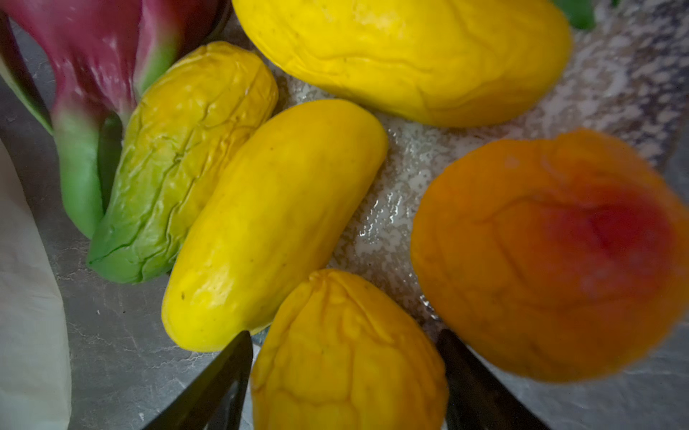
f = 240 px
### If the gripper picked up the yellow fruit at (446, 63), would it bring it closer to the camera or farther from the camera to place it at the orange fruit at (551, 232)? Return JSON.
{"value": "closer"}

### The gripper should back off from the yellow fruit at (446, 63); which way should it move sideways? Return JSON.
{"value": "left"}

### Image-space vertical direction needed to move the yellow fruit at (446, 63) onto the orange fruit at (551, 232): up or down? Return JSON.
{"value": "down"}

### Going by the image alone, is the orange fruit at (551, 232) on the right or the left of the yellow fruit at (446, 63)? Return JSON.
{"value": "right"}

